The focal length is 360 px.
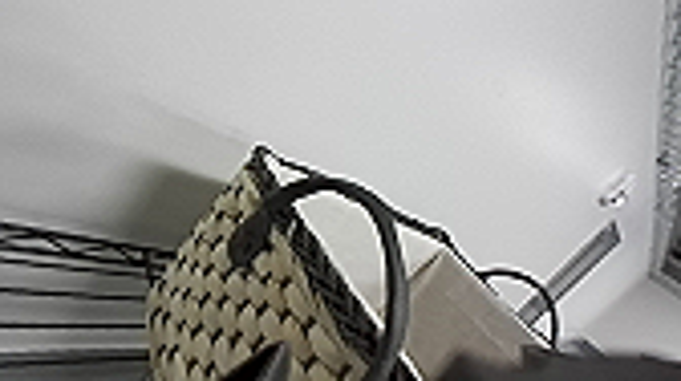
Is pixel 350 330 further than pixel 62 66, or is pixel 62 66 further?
pixel 62 66

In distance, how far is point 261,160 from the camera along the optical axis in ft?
0.92

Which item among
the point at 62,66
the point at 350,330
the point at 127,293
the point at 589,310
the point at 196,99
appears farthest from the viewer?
the point at 589,310

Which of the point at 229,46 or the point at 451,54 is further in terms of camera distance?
the point at 451,54

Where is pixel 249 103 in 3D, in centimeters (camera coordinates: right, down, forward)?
(-9.8, -11.0, 41.1)

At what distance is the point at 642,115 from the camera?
38.37 inches

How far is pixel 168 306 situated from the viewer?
289 millimetres

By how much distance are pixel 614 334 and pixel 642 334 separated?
202 millimetres

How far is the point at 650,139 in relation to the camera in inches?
44.09

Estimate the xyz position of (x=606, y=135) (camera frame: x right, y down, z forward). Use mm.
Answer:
(695, -167, 928)

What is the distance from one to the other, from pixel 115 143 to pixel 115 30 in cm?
10.8

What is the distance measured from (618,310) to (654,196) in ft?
7.32

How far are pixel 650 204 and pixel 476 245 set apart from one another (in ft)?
4.21

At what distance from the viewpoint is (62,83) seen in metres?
0.30

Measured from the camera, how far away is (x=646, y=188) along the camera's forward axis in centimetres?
143.4

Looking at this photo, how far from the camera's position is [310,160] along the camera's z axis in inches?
19.83

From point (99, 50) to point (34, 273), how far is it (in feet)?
0.88

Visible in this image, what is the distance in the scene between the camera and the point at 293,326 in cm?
21.2

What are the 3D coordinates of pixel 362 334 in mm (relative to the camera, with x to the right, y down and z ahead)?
(14, 69, 187)

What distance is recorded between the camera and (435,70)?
51.4cm

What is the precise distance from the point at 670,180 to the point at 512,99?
4.138ft

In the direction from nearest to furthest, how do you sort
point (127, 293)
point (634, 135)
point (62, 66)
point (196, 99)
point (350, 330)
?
point (350, 330)
point (62, 66)
point (196, 99)
point (127, 293)
point (634, 135)
